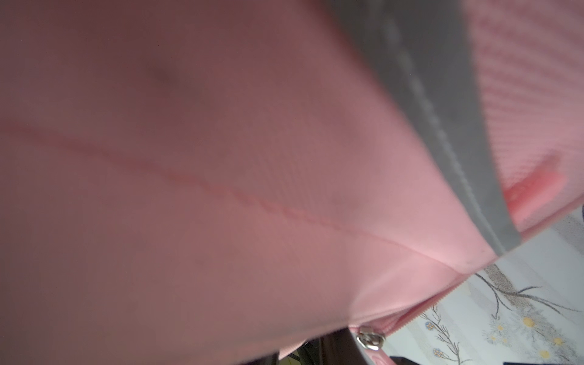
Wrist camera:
### Does point <513, 325> or point <328, 335> sit farther from the camera?
point <513, 325>

### Does point <515, 314> or point <399, 348> sit farther from the camera?
point <399, 348>

### how far away is point <484, 330> from the camera in this shot
roughly 21 inches

### I'd like the distance from the camera to point <509, 297>.
roughly 20 inches

### Please tell me the depth of point <461, 310> as seen from the camera.
roughly 22 inches

### Give the 3D distance separating point <328, 335> and point <461, 310>.
roughly 28 inches

